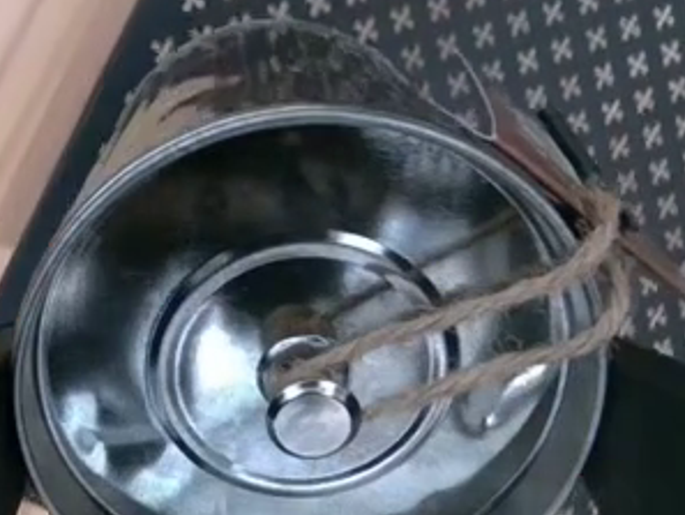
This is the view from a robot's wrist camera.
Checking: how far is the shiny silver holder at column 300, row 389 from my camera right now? 9.5 cm
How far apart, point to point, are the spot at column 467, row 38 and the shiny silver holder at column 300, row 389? 15.7 cm
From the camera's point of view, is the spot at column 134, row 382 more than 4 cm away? Yep
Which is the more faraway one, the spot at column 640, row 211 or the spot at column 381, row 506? The spot at column 640, row 211
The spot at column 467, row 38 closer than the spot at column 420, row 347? Nope
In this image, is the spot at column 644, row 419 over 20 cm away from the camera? Nope
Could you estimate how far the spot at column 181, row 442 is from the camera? 10.0 cm
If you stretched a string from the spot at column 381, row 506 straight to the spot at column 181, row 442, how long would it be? 3.0 cm
